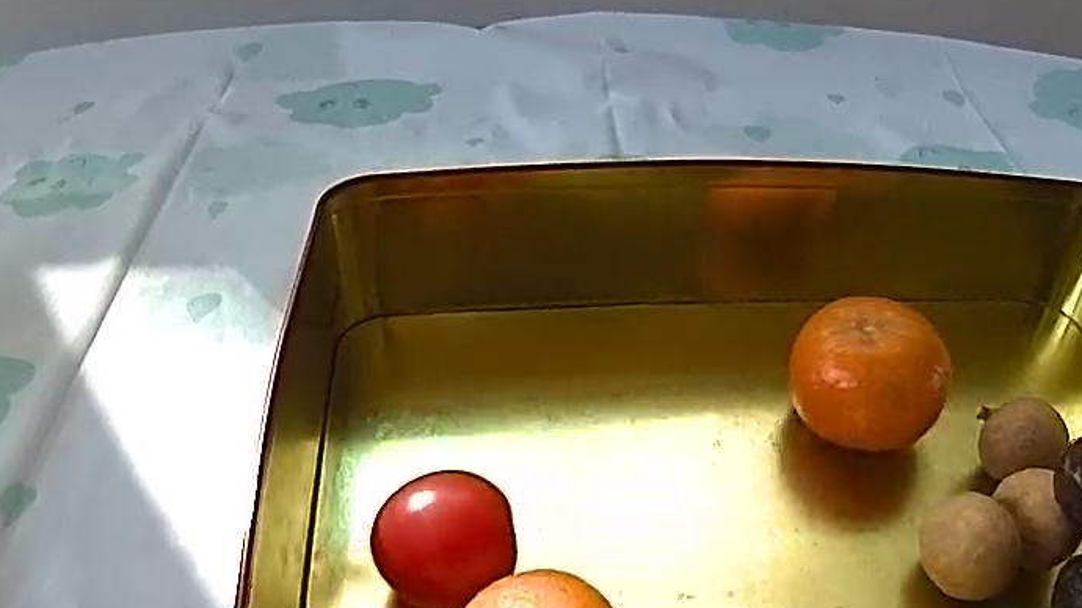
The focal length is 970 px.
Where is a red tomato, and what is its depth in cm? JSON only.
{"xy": [441, 538], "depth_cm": 19.6}
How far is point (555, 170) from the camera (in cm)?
25.1
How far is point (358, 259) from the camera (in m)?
0.259
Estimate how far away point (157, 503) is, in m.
0.234
